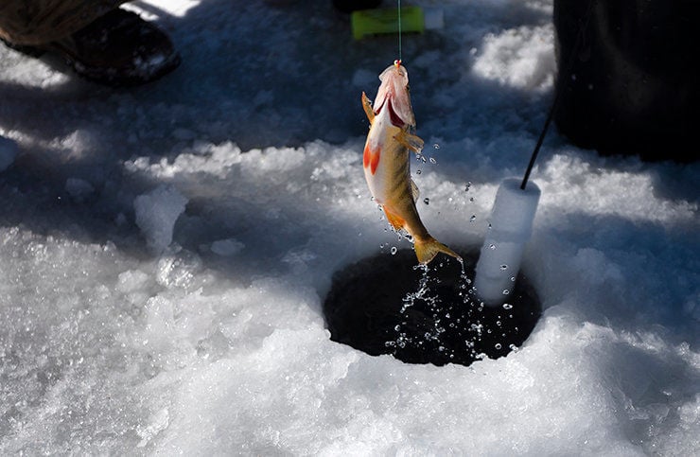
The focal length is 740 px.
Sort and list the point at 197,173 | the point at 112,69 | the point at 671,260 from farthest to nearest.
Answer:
the point at 112,69, the point at 197,173, the point at 671,260

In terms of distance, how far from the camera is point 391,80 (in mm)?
1239

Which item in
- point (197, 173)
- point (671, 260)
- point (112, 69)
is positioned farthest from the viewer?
point (112, 69)

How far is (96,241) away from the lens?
2.16m

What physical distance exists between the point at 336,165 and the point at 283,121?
370 millimetres

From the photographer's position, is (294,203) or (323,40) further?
(323,40)

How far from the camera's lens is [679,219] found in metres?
2.08

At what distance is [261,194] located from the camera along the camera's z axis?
2.26m

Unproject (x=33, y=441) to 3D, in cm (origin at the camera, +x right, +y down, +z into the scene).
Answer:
(-71, 48, 165)

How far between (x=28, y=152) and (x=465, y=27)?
1.71m

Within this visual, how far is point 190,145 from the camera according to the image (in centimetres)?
251

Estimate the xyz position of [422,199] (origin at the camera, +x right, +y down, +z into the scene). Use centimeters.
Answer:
(21, -9, 216)

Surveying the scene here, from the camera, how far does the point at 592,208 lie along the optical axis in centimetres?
212

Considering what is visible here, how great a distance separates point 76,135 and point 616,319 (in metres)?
1.87

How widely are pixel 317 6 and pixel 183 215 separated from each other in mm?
1404

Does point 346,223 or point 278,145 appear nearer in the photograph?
point 346,223

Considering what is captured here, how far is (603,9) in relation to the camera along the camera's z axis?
206 centimetres

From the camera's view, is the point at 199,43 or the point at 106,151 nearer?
the point at 106,151

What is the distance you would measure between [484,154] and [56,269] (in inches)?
52.5

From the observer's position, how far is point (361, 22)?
2947 millimetres

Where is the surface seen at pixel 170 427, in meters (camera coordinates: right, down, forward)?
(-0.40, 0.44, 1.64)

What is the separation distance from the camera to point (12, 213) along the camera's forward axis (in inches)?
89.3

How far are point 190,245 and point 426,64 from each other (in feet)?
3.98
